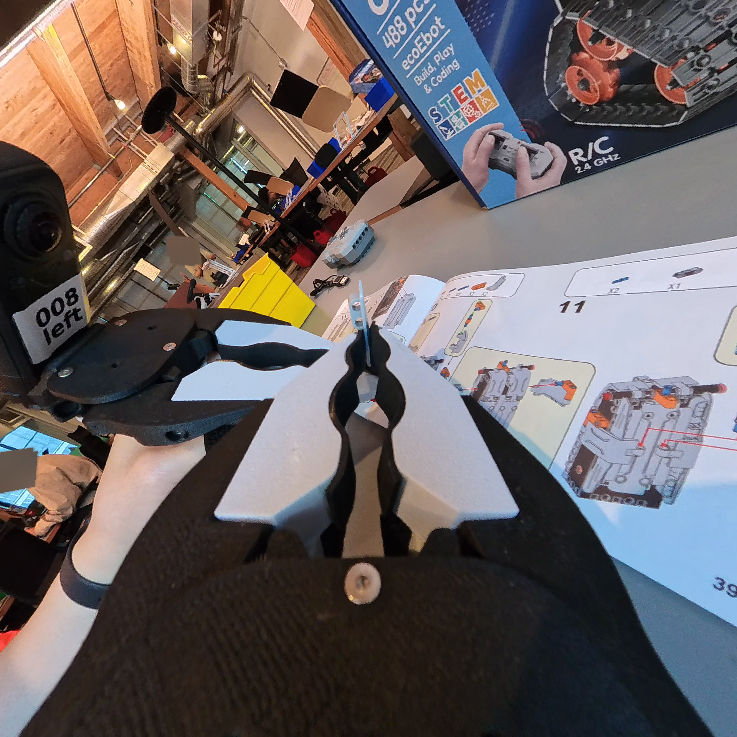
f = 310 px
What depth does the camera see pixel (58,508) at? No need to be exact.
The depth is 237 cm.

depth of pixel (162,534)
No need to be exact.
Looks like 6 cm.

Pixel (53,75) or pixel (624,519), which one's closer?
Pixel (624,519), I think.

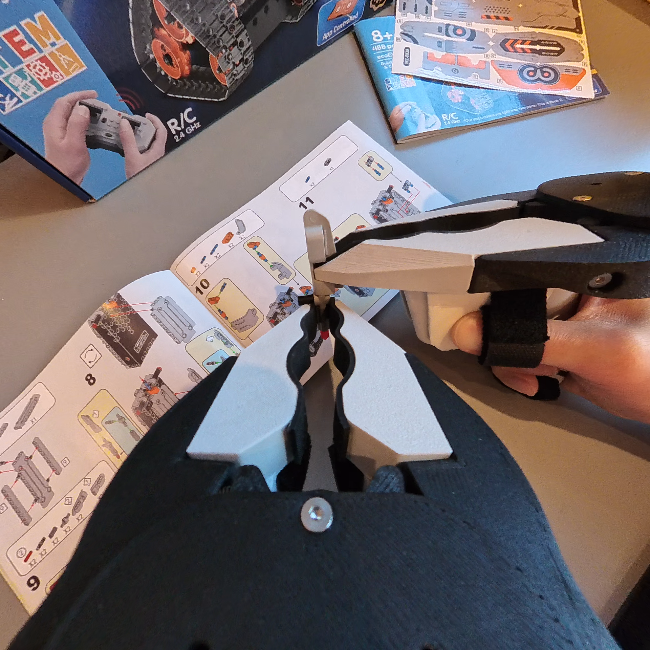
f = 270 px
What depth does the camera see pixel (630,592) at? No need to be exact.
The depth is 16 cm.

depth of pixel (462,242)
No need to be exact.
Looks like 10 cm.

